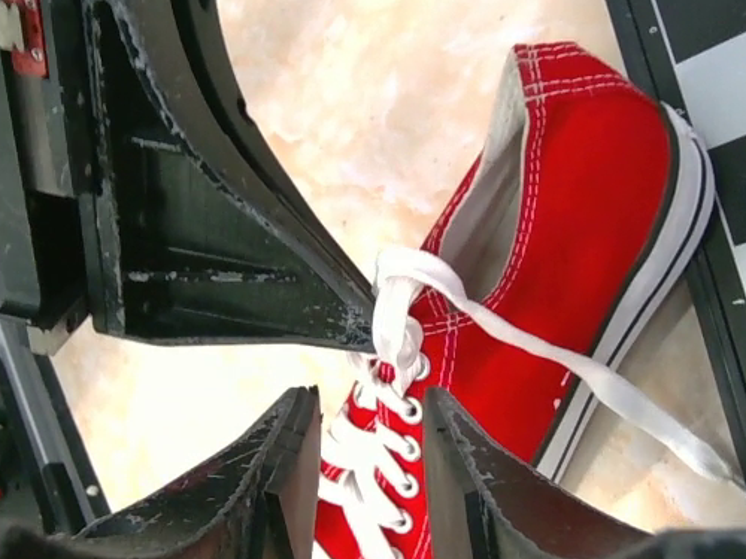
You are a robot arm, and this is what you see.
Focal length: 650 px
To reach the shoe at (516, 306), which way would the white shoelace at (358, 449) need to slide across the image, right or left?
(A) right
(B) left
(A)
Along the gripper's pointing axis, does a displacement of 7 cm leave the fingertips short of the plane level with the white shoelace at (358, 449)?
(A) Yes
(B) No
(B)
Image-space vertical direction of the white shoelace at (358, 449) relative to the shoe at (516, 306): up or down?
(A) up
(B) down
(B)
